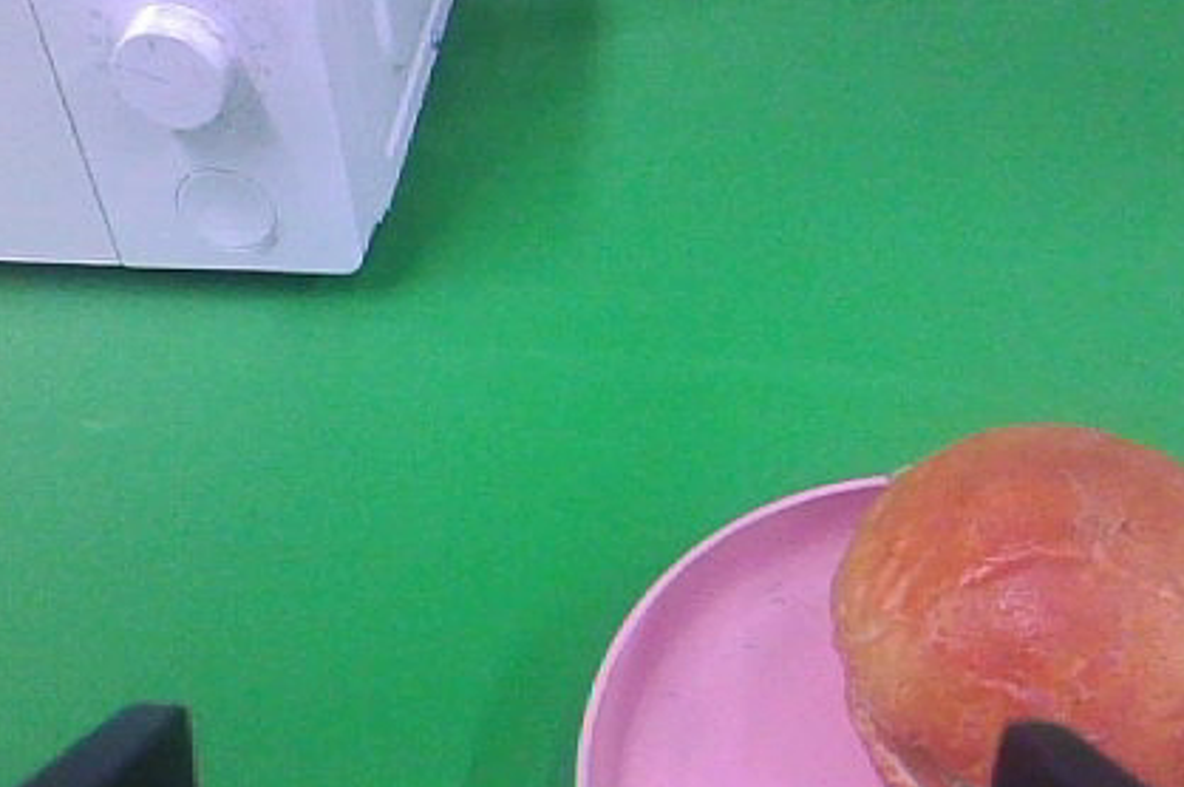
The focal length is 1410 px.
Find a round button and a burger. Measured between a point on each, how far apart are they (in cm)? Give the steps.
Round button: at (225, 205), depth ≈ 51.2 cm
Burger: at (1049, 573), depth ≈ 32.1 cm
Difference in the image plane ≈ 26.3 cm
Depth difference = 51.2 − 32.1 = 19.1 cm
Straight-line distance = √(difference in the image plane² + depth difference²) = √(26.3² + 19.1²) = 32.5 cm
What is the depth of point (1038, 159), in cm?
59.4
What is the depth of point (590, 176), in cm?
59.4
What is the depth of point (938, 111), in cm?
62.0
